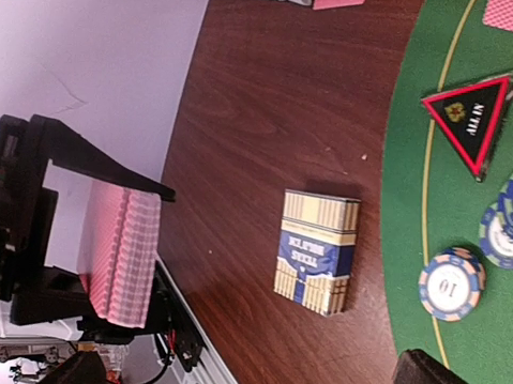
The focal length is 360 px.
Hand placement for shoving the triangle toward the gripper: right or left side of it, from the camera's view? right
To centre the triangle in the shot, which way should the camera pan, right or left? right
